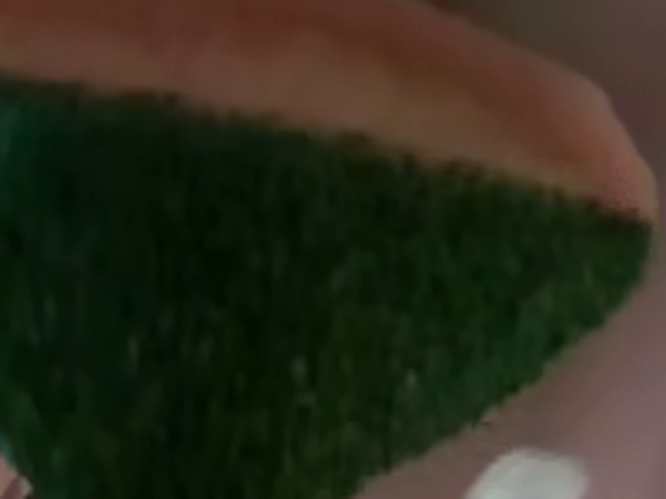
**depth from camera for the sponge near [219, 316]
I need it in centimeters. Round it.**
The depth is 7 centimeters.

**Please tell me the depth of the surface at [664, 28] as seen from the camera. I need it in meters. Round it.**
The depth is 0.12 meters.

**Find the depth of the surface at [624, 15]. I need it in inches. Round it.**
It's 5 inches away.

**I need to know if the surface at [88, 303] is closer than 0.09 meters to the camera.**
yes

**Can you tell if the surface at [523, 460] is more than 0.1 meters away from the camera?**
yes

